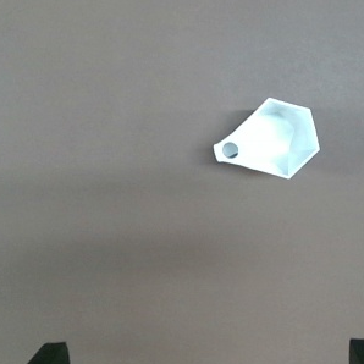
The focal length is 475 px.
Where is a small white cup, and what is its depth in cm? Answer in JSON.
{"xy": [271, 141], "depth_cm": 54.5}
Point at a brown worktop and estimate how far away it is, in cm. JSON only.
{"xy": [32, 42], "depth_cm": 57.6}
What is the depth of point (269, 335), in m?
0.626
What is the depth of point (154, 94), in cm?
58.6
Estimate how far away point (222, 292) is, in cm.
61.8
